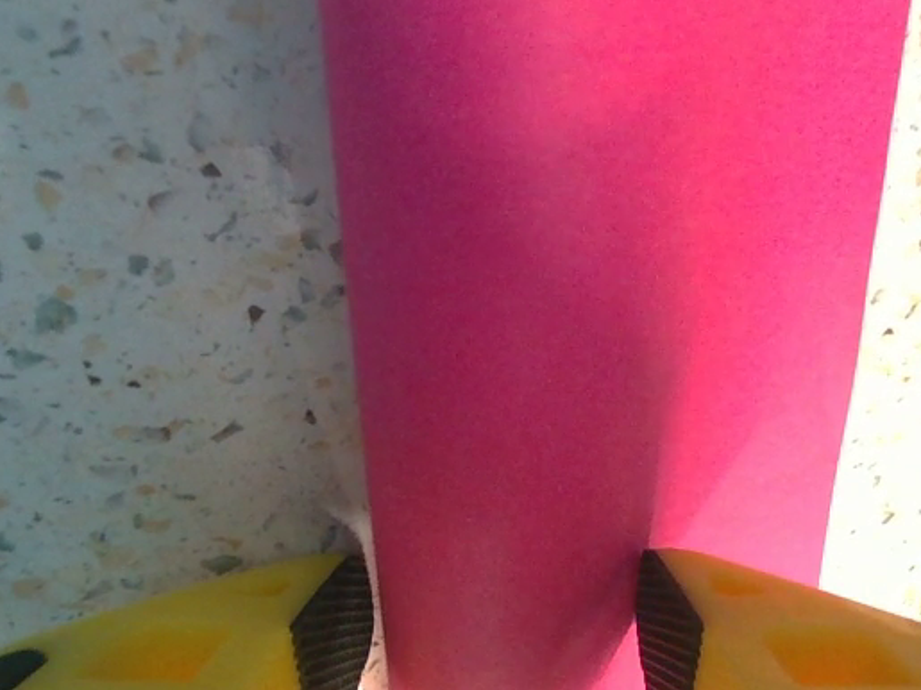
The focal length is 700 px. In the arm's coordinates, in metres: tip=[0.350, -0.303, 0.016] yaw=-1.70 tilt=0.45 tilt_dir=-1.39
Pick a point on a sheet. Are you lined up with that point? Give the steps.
Sheet: at (594, 254)
Spot straight below the gripper: (494, 577)
Gap right in the picture ≈ 0.014 m
Gap up in the picture ≈ 0.042 m
Picture right, in the arm's axes = (cos(yaw), sin(yaw)) = (cos(-1.70), sin(-1.70)) = (-0.129, -0.992)
Picture up, in the arm's axes = (-sin(yaw), cos(yaw)) = (0.992, -0.129)
Move = gap right × picture right + gap up × picture up = 0.014 × (-0.129, -0.992) + 0.042 × (0.992, -0.129) = (0.040, -0.019) m
Target = tip + move = (0.350, -0.303) + (0.040, -0.019) = (0.390, -0.322) m
Distance to move = √(0.040² + (-0.019)²) = 0.044 m
Lined up (within 0.02 m)? 0.044 ≥ 0.02, so no
